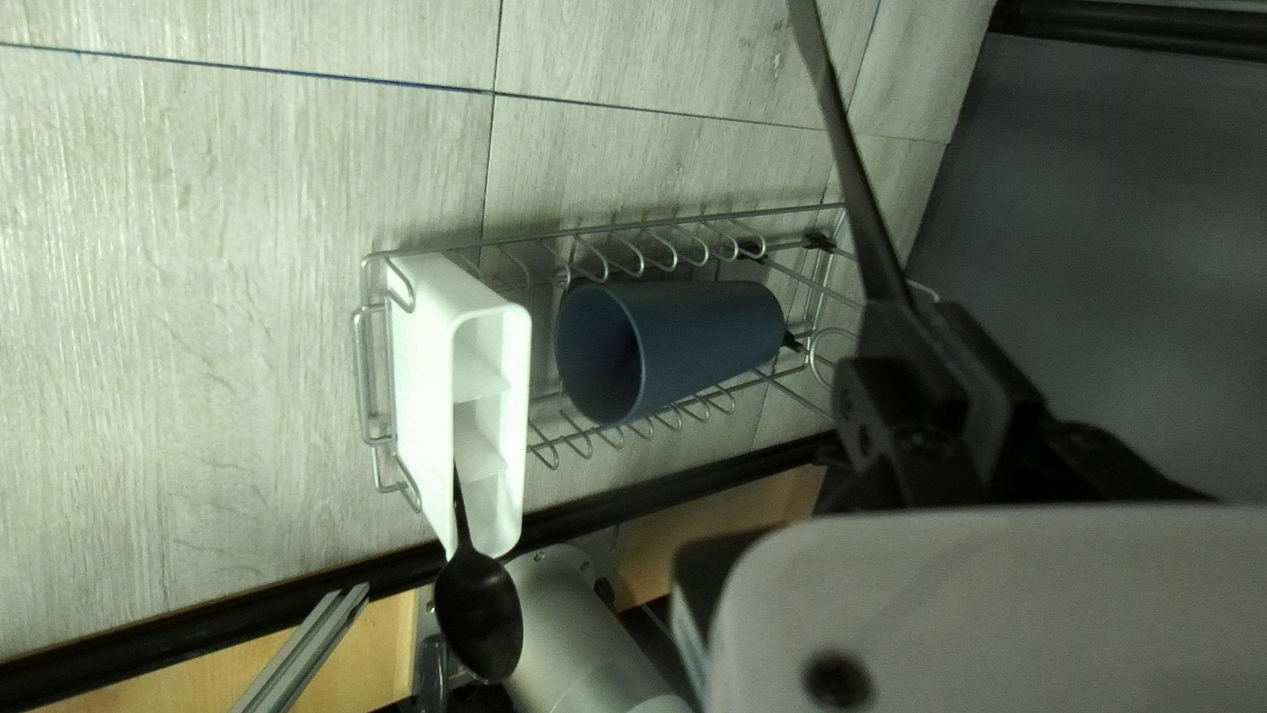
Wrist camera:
**What distance separates the dark spoon @ 478,605 from the camera? Report lengths in cm. Don't use digits.**
Thirty-four centimetres

**How far is the dark blue cup @ 664,347 from me, looking through this camera? Report lengths in cm. Don't use digits.**
Forty-two centimetres

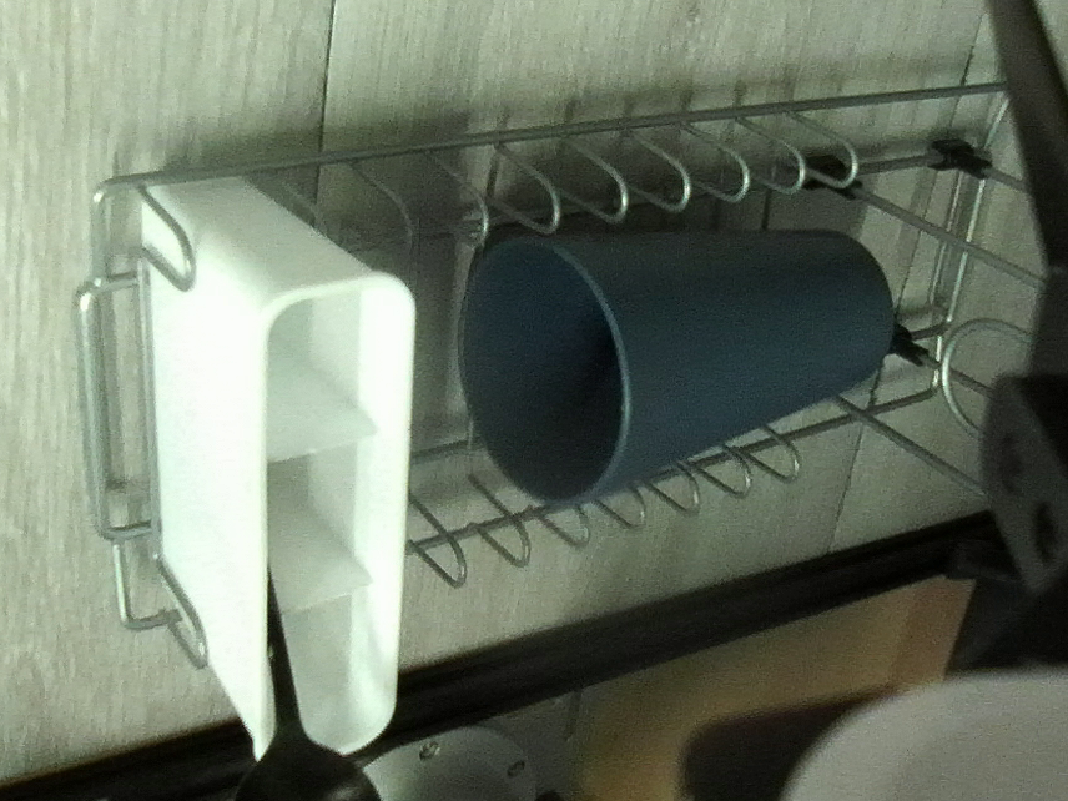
**What distance separates the smooth cup @ 756,336 from the camera? Report lengths in cm. Don't use digits.**
Forty-six centimetres

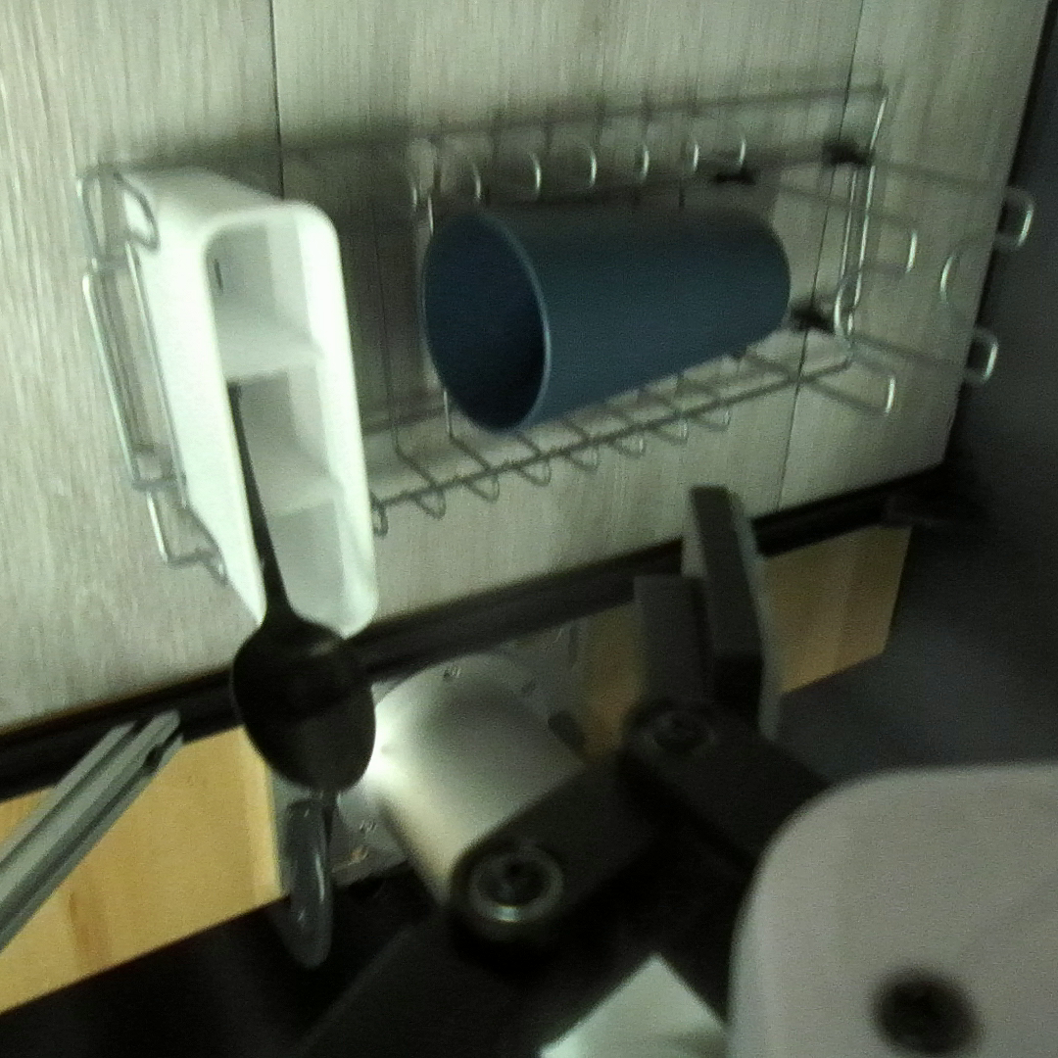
**What distance separates the dark-blue cylindrical cup @ 603,310 from the camera? Report lengths in cm. Don't use digits.**
Forty centimetres

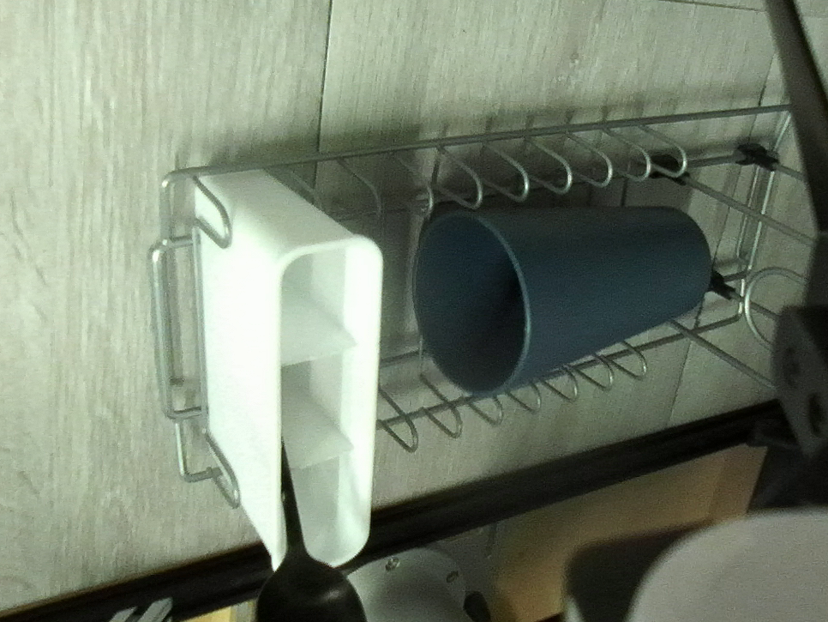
**What distance separates the white cutlery holder @ 297,355 from the camera? Report lengths in cm. Don't use digits.**
Thirty-five centimetres

